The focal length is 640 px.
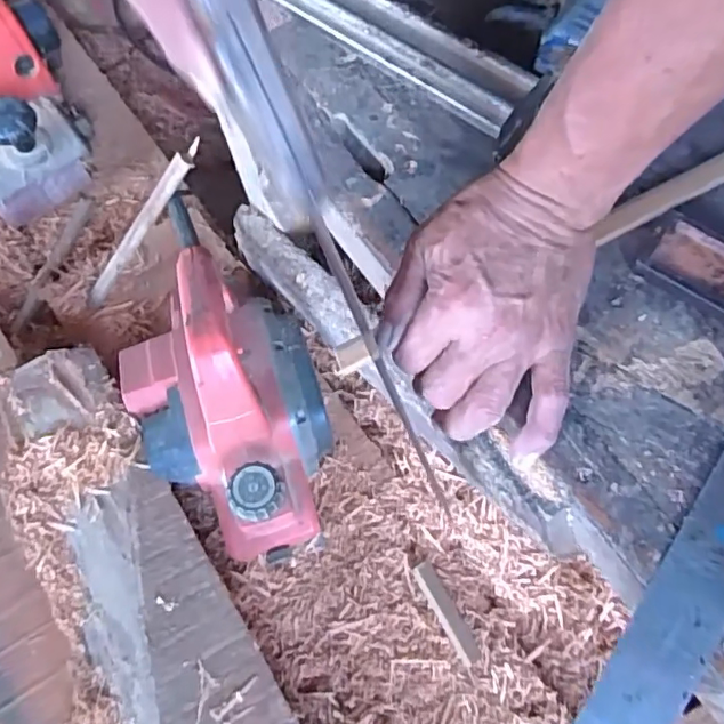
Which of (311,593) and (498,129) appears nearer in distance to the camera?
(498,129)

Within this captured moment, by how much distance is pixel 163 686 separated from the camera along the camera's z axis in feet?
1.42

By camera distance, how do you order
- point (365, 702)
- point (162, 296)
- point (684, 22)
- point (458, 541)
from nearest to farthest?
point (684, 22) → point (365, 702) → point (458, 541) → point (162, 296)

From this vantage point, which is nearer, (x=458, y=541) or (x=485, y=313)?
(x=485, y=313)

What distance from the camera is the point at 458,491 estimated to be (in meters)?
0.54

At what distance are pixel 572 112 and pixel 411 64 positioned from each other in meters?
0.14

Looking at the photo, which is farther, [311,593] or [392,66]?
[311,593]

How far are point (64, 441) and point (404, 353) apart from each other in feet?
1.07

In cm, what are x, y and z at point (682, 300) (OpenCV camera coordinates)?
(17.5, -3.3, 34.9)

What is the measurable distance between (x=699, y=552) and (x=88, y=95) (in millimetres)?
831

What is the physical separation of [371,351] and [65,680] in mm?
335

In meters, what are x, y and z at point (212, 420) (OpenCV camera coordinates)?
(-0.110, 0.043, 0.470)

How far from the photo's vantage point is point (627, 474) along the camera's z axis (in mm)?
318

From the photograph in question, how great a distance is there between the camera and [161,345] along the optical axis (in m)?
0.55

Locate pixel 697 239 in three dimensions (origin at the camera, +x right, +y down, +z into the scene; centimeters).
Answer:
(18.4, -6.7, 35.1)

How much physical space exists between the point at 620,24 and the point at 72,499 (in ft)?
1.55

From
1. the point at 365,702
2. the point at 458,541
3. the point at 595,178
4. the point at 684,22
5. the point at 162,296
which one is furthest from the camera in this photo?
the point at 162,296

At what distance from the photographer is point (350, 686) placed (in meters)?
0.49

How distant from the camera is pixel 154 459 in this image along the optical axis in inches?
19.49

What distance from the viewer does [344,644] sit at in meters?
0.51

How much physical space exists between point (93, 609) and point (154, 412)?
0.504 feet

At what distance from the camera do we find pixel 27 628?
458mm

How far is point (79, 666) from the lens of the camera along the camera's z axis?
17.91 inches
